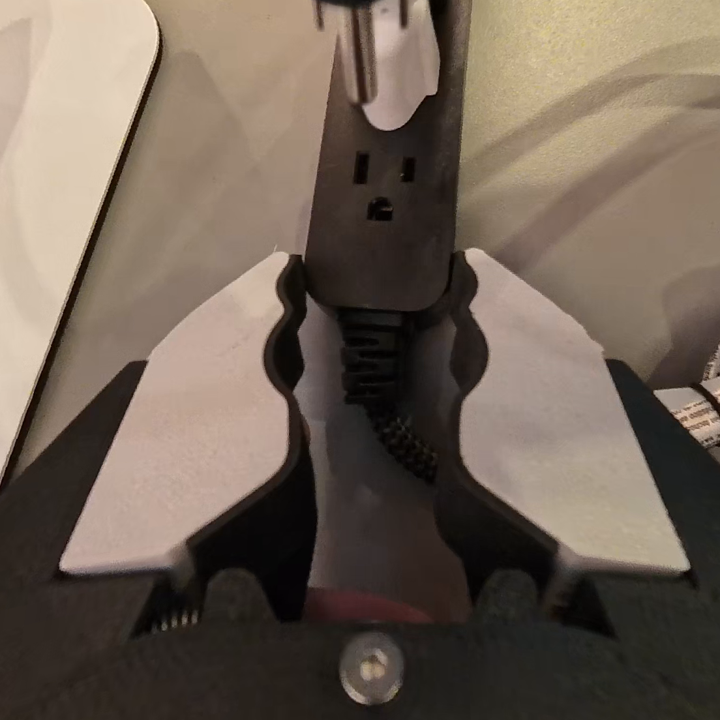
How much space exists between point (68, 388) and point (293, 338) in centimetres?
9.8

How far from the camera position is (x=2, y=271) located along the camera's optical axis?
16.8cm

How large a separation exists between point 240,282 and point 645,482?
0.269 feet

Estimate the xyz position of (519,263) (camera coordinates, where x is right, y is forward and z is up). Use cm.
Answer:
(4.8, 15.3, 3.0)

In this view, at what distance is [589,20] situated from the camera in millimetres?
161

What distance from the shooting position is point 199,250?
165 mm

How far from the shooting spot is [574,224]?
15.2cm

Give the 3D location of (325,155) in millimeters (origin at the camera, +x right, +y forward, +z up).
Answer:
(-9, 139, 57)

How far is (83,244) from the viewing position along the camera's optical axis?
0.166 metres

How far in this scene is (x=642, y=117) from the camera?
15.4 centimetres

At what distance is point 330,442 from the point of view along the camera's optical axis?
0.152m

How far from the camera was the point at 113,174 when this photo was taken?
17.1 centimetres

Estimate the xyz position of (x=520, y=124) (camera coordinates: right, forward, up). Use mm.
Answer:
(52, 159, 77)

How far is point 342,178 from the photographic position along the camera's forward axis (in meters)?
0.137
